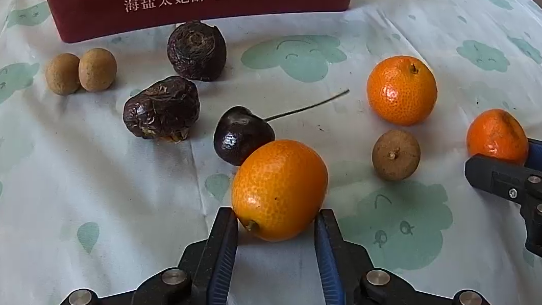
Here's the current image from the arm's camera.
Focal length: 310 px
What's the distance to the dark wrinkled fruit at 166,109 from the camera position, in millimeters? 128 mm
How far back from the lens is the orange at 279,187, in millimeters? 107 mm
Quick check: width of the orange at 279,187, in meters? 0.033 m
